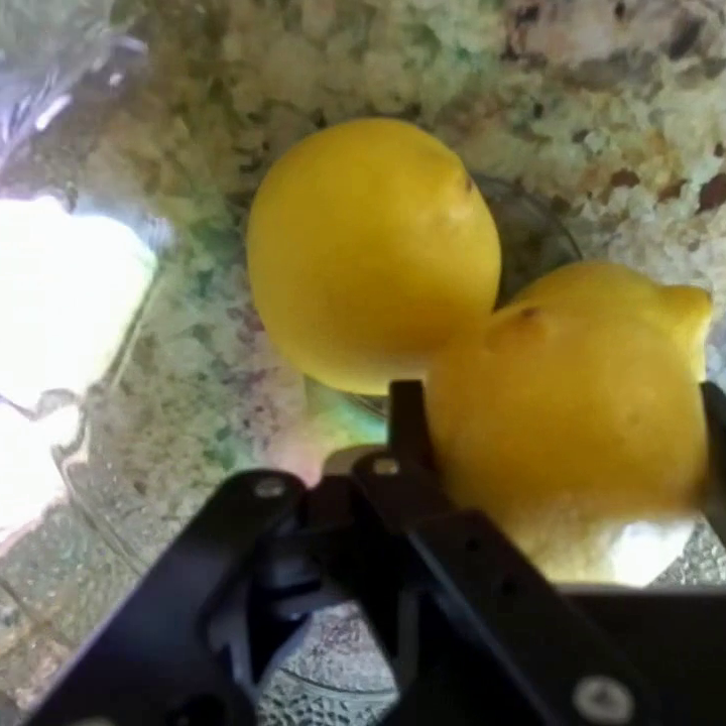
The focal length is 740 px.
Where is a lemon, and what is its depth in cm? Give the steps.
Location: (373, 248)
Edges: (255, 307), (483, 201)
Size in the image = sqrt((483 - 255)^2 + (307 - 201)^2) = 251 px
Physical size ≈ 6.0 cm
Depth = focal length * physical size / size in the image = 740 * 6.0 / 251 = 17.7 cm
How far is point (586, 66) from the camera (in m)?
0.196
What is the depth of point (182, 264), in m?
0.218
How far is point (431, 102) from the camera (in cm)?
20.0
